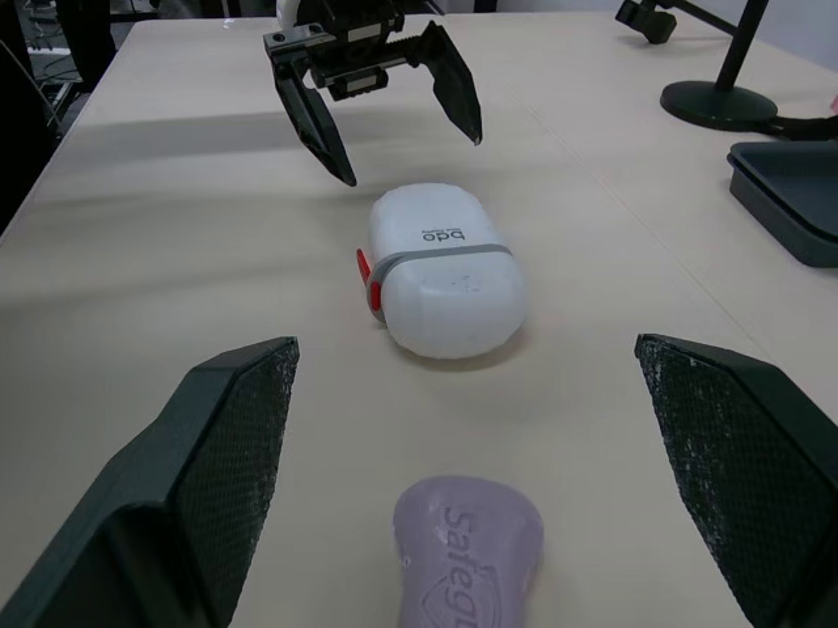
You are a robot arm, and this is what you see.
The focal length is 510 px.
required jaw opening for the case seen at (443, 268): 6.9cm.
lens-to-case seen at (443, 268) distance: 22.4cm.
